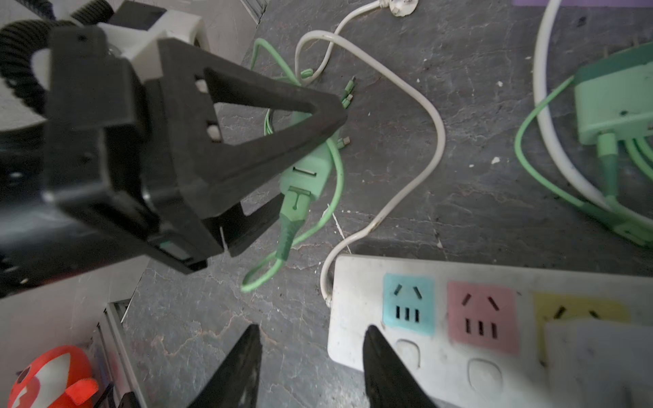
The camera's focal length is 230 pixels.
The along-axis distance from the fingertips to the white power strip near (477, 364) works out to 1.8 cm.
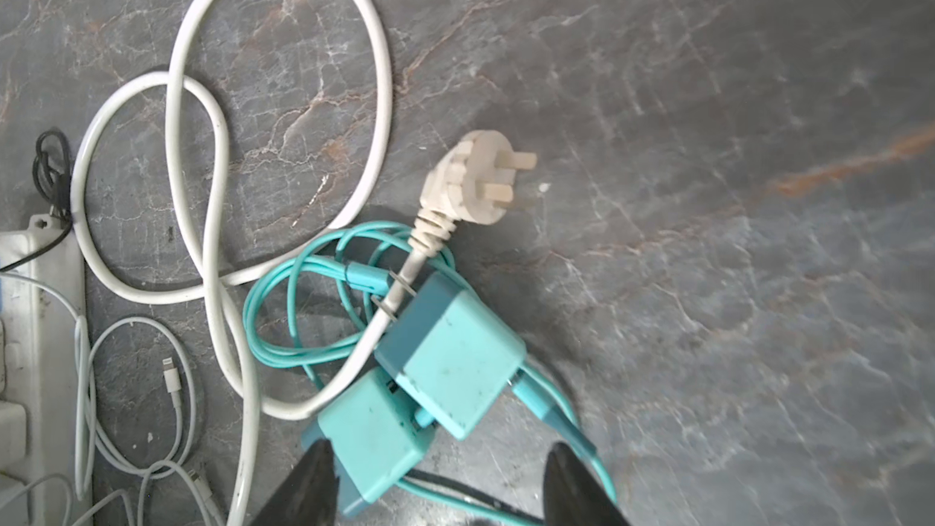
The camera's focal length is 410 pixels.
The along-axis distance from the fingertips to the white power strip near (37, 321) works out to 14.2 cm.
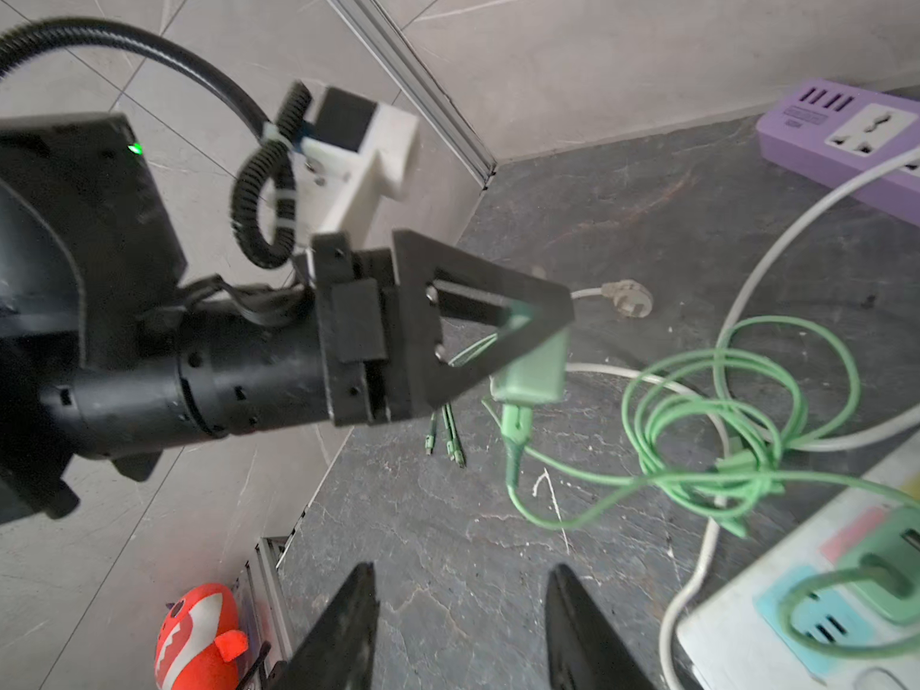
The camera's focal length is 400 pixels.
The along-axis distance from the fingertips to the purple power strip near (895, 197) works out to 20.8 cm.
